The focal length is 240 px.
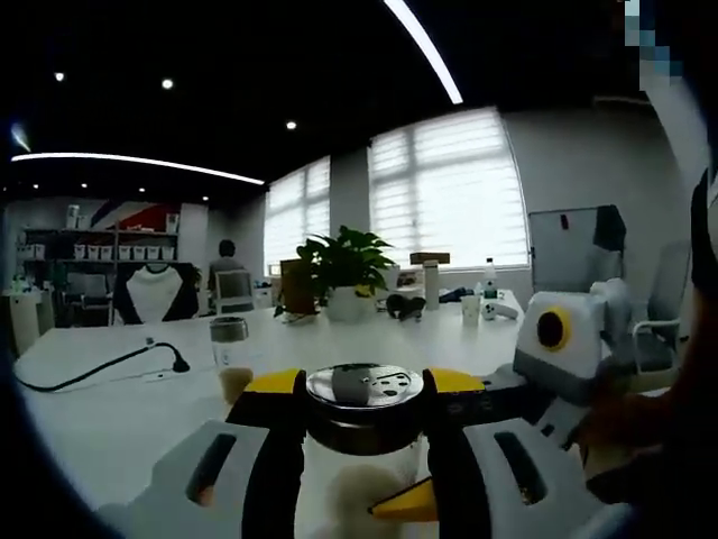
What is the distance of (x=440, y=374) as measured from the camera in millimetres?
93

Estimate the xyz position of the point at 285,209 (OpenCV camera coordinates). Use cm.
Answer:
(-137.7, -97.7, 375.5)

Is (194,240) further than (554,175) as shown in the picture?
Yes

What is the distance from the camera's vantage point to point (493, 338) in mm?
511

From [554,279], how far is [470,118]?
6.113ft

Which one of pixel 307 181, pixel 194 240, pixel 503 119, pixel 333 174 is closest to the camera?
pixel 503 119

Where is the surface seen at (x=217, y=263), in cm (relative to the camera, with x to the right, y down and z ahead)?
(-170.7, -4.3, 230.5)

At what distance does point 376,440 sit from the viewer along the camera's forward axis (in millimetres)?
71

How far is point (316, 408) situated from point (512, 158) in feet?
8.357

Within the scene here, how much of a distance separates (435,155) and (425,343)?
2.333 metres

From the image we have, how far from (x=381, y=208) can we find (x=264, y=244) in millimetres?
2521

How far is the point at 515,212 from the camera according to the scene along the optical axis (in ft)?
6.127

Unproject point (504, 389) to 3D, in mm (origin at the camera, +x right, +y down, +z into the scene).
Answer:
(93, 83, 124)

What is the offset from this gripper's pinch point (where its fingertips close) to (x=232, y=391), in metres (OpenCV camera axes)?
(-0.179, 0.118, 0.126)

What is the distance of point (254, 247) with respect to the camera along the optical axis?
13.959 feet

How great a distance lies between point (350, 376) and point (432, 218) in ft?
7.970

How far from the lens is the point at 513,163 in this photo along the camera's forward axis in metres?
1.834

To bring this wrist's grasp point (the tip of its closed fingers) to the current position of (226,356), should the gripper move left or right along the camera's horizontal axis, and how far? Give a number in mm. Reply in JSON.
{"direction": "left", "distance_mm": 180}

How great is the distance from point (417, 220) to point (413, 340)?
2042mm

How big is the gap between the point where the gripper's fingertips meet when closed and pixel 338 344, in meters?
0.484

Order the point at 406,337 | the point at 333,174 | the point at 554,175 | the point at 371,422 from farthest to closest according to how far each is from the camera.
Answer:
the point at 333,174 → the point at 554,175 → the point at 406,337 → the point at 371,422

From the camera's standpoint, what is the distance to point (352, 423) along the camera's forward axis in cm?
7.3

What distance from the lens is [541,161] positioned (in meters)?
1.600

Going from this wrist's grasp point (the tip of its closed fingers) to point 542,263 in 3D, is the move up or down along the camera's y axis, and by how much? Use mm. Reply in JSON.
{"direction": "up", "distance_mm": 80}

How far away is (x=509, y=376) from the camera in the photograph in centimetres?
13.7

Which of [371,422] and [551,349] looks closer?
[371,422]

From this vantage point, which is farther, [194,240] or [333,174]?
[194,240]
